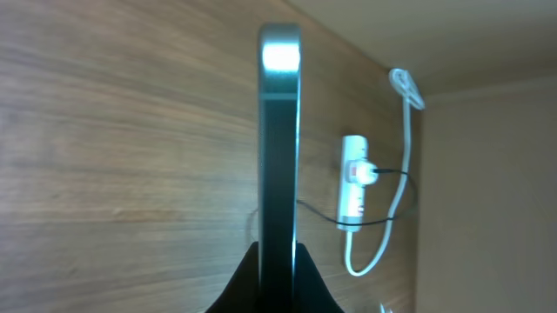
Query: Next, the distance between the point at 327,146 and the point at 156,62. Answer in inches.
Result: ~13.9 inches.
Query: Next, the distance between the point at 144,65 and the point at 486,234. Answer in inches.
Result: ~34.9 inches.
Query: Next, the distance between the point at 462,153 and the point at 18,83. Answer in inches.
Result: ~37.4 inches.
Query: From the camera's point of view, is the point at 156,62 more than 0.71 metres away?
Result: Nope.
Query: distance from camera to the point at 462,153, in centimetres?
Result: ~80.8 centimetres.
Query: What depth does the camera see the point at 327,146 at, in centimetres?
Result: ~57.9 centimetres.
